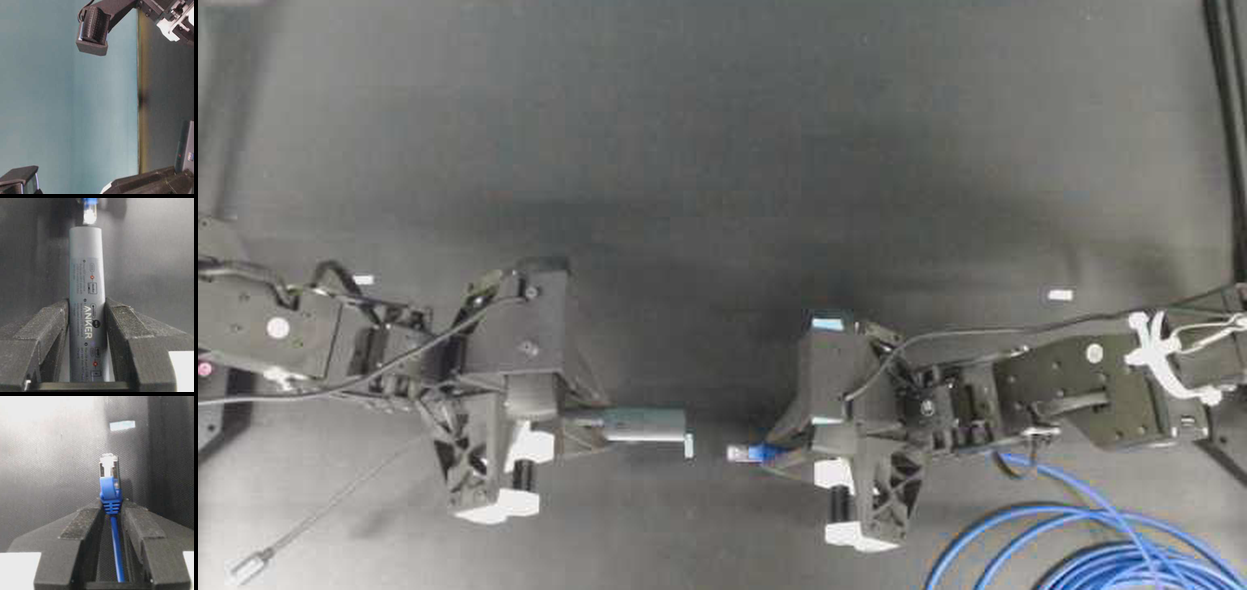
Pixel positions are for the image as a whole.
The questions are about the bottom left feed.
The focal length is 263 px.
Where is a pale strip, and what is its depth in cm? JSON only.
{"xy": [122, 425], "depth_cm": 18.4}
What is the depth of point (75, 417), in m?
0.189
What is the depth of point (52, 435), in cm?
18.9
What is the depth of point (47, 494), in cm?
18.2
